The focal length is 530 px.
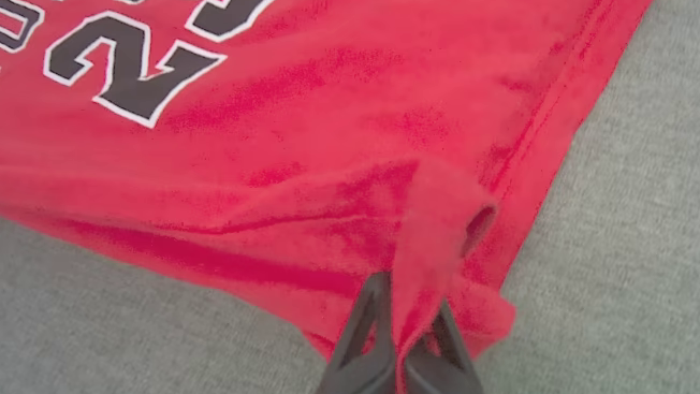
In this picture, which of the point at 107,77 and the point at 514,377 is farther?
the point at 107,77

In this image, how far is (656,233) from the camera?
0.16m

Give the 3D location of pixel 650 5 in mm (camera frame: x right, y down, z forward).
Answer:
(119, -76, 198)

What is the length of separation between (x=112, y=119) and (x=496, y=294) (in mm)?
155

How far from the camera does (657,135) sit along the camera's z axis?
17.1 cm

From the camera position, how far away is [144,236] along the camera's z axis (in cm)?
18.1

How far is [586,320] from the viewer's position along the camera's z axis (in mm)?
151

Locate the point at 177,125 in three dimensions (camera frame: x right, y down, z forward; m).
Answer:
(-0.063, -0.026, 0.200)

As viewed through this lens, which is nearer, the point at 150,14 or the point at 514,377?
the point at 514,377

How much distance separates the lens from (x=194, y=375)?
0.17 m

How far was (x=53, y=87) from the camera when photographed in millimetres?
223

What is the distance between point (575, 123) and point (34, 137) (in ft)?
0.66

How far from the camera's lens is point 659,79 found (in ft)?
0.60

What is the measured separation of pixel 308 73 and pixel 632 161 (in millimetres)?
118

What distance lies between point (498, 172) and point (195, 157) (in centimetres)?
10.5

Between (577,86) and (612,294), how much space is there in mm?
73

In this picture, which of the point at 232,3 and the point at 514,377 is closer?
the point at 514,377

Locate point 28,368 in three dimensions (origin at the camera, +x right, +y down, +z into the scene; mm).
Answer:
(-110, 59, 188)

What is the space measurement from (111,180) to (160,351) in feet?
0.19

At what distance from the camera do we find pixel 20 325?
19.5 cm

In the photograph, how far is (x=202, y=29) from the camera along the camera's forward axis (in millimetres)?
220
